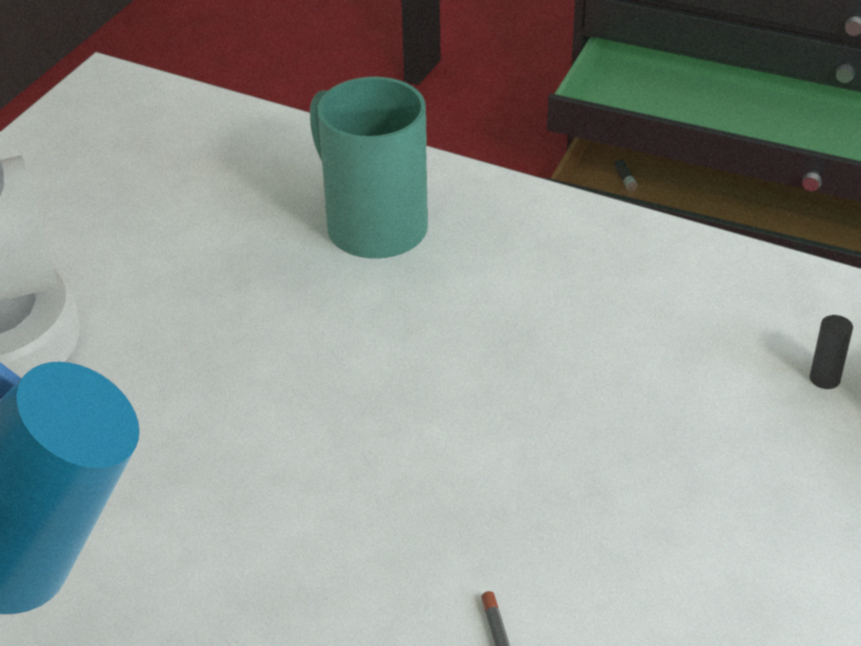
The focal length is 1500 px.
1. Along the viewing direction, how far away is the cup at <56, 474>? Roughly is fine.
610 mm or so.
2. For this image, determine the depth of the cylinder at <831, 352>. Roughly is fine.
Somewhere near 970 mm.
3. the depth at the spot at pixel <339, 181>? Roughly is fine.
I'd say 1061 mm.
